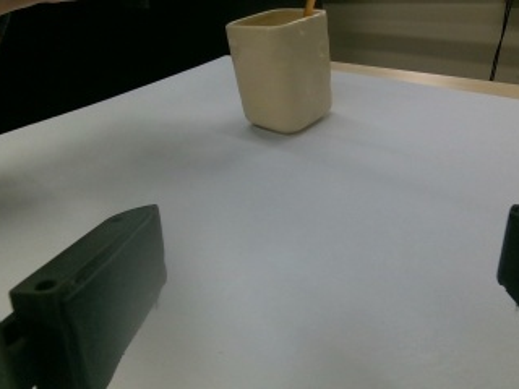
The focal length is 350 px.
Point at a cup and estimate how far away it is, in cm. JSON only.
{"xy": [281, 68], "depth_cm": 33.2}
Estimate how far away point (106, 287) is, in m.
0.065
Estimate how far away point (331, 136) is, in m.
0.364
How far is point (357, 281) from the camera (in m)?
0.210
